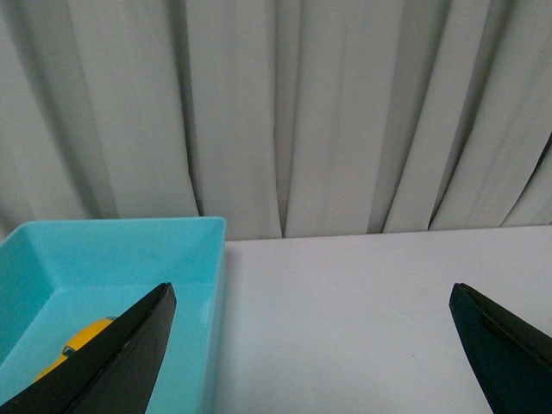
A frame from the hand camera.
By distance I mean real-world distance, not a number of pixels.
- What distance separates the point at (542, 178) from the point at (348, 105)?
- Approximately 346 millimetres.
- Measure the point at (403, 17) to the point at (215, 173), straight line.
- The distance is about 296 millimetres.
- camera to the point at (348, 105) distance pls
- 428 millimetres or so.
- Please report the distance between the lens and the point at (311, 134).
- 446 millimetres or so.
- Please identify which of the point at (403, 17) and the point at (171, 311) is nearest the camera.
- The point at (171, 311), it seems.
